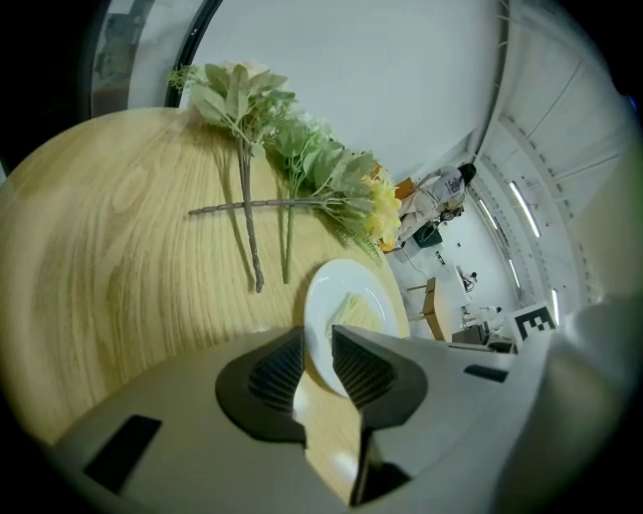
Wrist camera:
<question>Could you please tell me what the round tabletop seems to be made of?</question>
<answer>It seems to be made of light-coloured wood.</answer>
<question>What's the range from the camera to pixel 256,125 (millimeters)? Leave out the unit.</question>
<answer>132</answer>
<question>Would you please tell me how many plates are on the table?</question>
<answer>Just one plate.</answer>
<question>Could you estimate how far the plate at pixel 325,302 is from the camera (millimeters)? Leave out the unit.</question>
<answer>137</answer>
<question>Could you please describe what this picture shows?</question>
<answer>A black-fingered gripper is held over a round table with flower stems and a white plate on it, in a bright white room with a person in the background.</answer>
